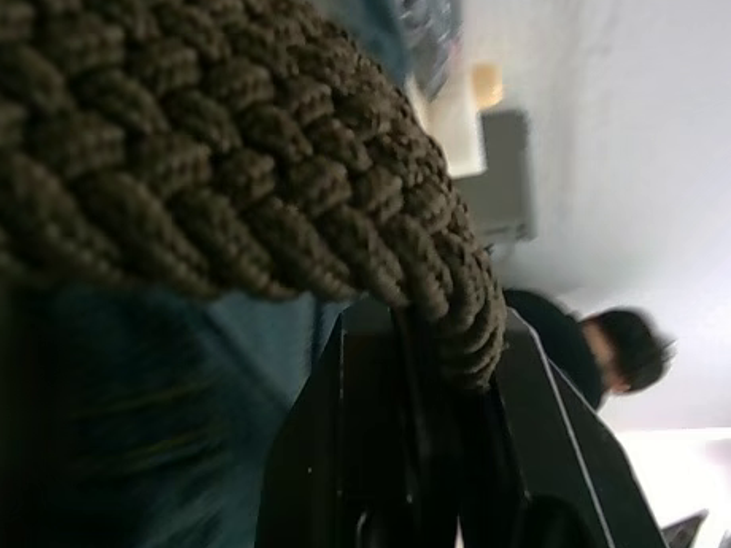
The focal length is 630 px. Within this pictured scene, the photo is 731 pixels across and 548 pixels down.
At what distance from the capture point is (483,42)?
2.819 ft

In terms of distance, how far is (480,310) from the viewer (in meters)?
0.063

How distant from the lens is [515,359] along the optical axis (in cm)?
7.1

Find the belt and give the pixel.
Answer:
[185, 138]

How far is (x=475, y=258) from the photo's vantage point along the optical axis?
6.4 cm

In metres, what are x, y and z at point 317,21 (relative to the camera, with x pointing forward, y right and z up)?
(0.068, -0.005, 0.027)

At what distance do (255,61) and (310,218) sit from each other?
0.016 m

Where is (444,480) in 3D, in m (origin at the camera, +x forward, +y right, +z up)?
(0.063, 0.008, -0.021)

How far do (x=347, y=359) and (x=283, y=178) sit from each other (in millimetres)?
24

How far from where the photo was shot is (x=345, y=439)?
0.063m

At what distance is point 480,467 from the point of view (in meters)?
0.065

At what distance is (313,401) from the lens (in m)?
0.070

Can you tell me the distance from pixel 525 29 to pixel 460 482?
0.878 meters

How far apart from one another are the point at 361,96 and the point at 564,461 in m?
0.042

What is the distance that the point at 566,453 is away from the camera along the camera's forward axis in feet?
0.202
